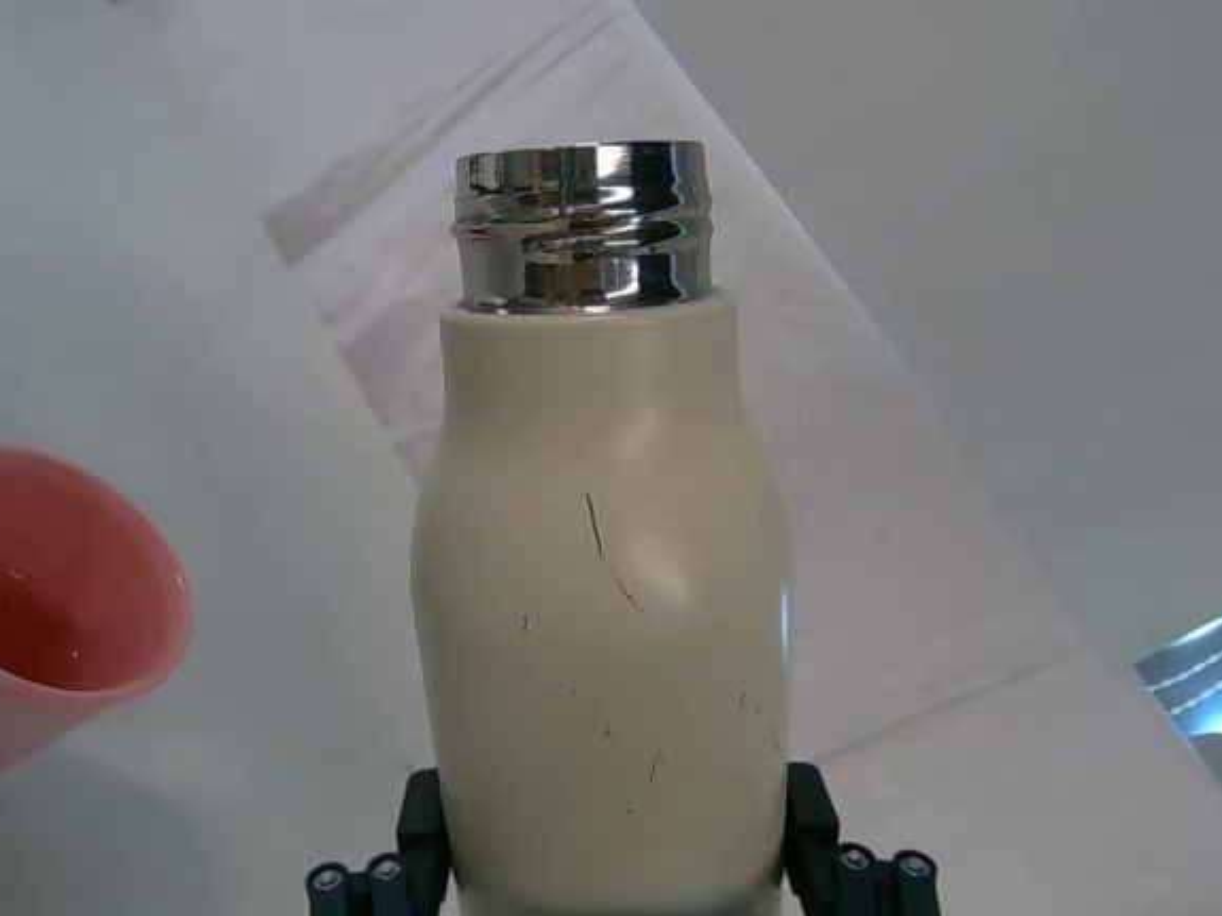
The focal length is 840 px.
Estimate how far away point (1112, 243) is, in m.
0.691
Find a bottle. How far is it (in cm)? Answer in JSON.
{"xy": [602, 557], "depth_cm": 12.2}
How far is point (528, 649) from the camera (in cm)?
12.8
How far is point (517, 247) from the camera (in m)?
0.119
